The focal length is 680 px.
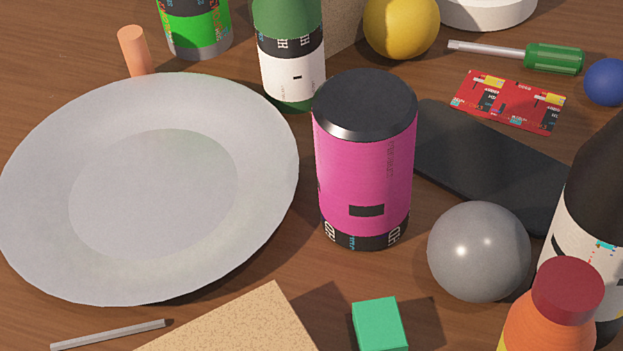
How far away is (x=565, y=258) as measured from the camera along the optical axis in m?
0.318

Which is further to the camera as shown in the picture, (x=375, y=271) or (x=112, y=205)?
(x=112, y=205)

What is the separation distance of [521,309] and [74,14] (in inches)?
22.15

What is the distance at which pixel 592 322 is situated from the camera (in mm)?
322

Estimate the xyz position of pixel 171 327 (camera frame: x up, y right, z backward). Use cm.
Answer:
(-10.3, -9.5, -46.0)

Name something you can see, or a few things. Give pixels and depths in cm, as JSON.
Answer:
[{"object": "phone", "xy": [487, 166], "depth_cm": 52.6}, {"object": "screwdriver", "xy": [532, 56], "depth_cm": 59.1}, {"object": "can", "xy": [364, 157], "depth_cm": 41.0}, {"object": "plate", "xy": [146, 189], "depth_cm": 53.8}]

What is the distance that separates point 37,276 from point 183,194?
12.2 cm

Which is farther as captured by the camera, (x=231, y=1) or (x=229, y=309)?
(x=231, y=1)

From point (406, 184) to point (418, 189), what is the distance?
77 millimetres

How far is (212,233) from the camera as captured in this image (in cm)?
50.4

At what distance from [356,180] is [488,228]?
8.6 centimetres

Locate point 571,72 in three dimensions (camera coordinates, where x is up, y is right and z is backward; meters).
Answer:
(0.089, 0.225, -0.587)

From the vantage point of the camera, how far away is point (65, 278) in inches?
18.54

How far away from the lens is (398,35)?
1.918 feet

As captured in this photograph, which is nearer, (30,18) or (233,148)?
(233,148)

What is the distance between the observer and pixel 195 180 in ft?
1.774

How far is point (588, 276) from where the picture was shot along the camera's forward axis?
1.021 feet

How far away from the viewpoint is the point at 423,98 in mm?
592
